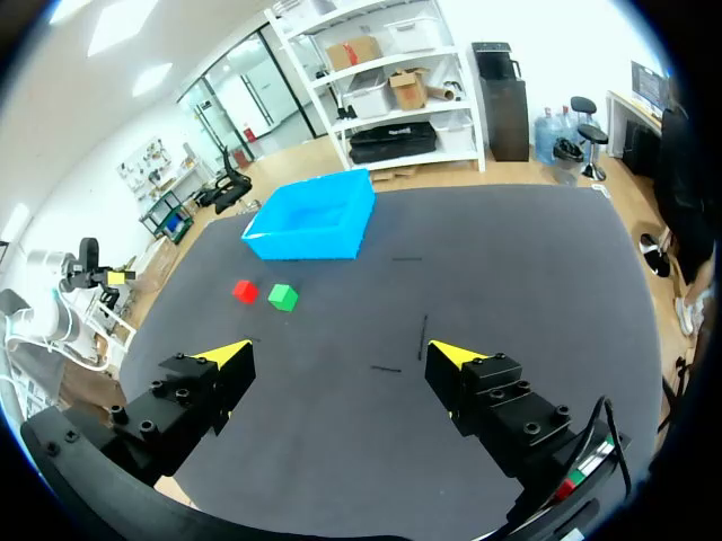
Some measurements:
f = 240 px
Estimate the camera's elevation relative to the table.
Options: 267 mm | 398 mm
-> 267 mm
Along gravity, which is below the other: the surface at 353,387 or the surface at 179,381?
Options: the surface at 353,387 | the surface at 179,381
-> the surface at 353,387
